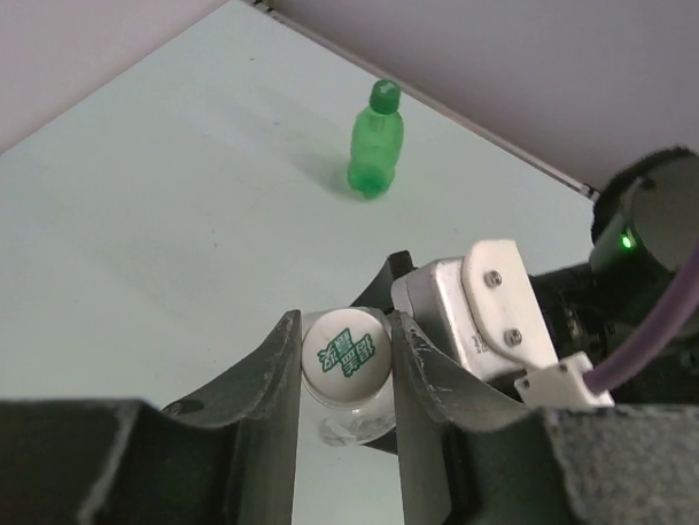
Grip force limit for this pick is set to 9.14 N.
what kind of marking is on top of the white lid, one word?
Lettering
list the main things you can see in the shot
Two bottles, gripper fingers, robot arm parts, purple cable, tabletop
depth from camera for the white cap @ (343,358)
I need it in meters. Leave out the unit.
0.140
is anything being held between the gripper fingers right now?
Yes, it's holding something
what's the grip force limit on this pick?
The grip force limit is 9.14 N.
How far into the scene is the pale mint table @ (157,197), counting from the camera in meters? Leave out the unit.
0.567
